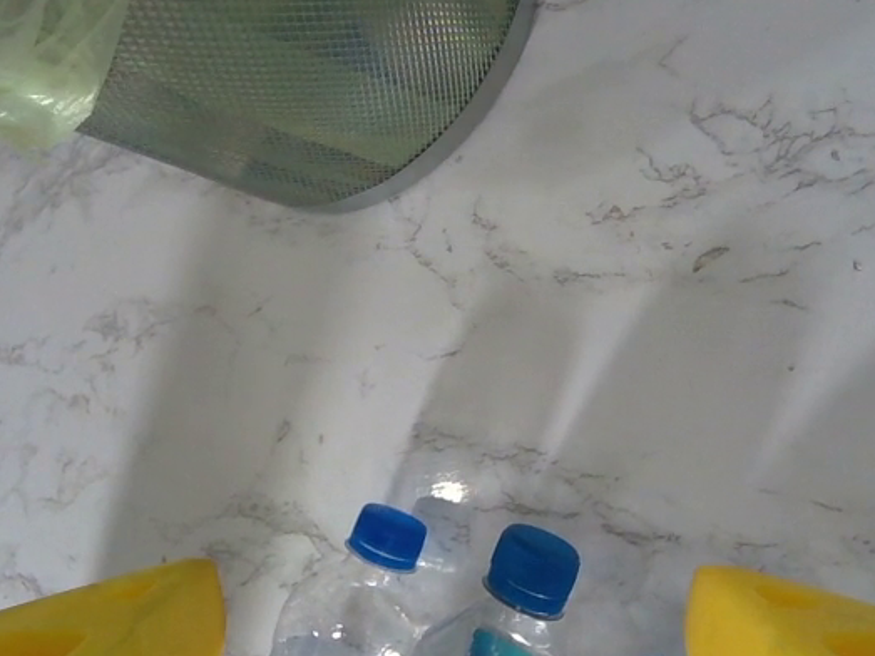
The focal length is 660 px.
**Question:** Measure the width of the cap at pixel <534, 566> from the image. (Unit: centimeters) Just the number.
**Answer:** 3.1

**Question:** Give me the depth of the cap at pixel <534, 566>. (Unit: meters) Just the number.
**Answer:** 0.228

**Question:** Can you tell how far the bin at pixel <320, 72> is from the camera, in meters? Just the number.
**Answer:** 0.237

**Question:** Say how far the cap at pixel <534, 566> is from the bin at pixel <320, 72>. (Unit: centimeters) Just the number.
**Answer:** 19.1

